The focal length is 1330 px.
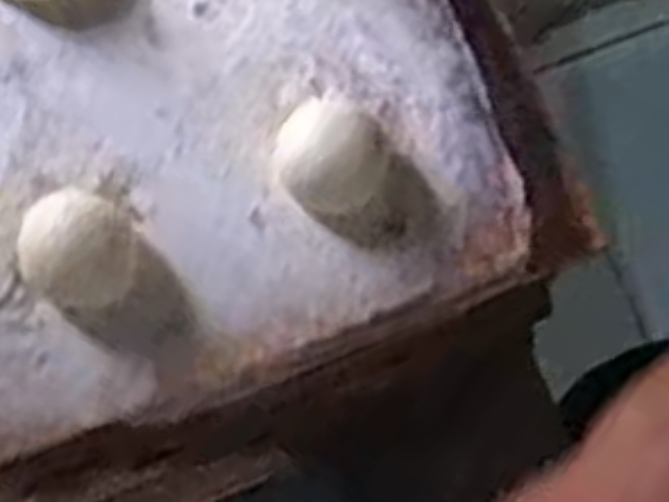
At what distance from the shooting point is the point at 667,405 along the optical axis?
39.5 centimetres

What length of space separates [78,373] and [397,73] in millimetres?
130

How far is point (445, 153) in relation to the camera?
0.40 meters

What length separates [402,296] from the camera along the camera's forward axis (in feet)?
1.28

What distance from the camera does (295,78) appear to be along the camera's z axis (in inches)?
15.65

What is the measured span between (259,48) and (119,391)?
0.361 feet

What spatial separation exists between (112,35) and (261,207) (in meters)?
0.07

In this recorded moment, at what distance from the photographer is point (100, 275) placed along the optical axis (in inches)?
14.60

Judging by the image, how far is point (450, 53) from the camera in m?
0.40

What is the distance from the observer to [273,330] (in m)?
0.39

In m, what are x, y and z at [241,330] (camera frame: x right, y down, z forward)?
(-0.027, 0.023, 0.385)

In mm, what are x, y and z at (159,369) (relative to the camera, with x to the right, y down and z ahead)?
(-50, 34, 383)

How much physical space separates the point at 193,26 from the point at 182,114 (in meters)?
0.03

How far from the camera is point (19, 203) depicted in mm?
390

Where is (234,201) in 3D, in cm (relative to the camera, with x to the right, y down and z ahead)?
(-2.9, -1.5, 39.0)

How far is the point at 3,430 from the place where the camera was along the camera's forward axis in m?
0.38

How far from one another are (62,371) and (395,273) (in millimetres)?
101
